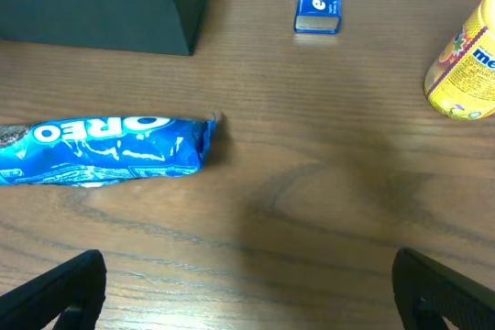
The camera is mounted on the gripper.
Query: If the small blue packet near (317, 18) and the blue snack packet near (99, 151) swapped places, which way would the small blue packet near (317, 18) have to move across the image, left or right?
1) right
2) left
Result: 2)
Query: If the blue snack packet near (99, 151) rolls and bumps the small blue packet near (317, 18), does the small blue packet near (317, 18) get pushed right or left as the camera sees it?
1) left
2) right
Result: 2)
